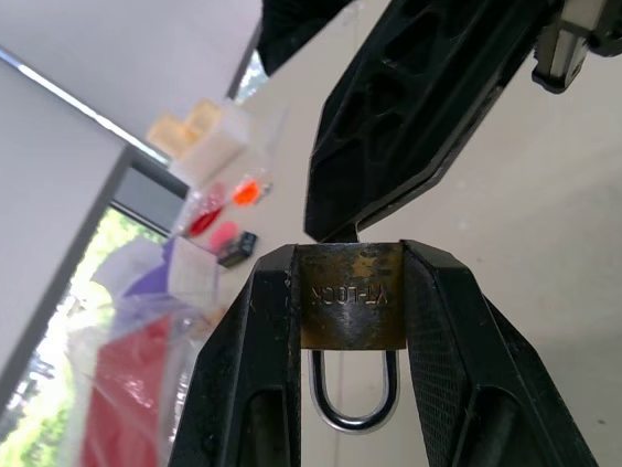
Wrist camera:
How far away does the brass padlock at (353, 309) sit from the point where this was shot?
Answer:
9.6 cm
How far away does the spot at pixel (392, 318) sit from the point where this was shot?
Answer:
9.6 cm
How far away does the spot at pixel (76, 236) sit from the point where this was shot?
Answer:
75.4 cm
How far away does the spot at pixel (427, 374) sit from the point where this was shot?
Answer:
7.6 cm
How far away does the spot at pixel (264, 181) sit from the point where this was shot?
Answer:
51.8 cm
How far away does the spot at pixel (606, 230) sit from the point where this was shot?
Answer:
19.9 cm
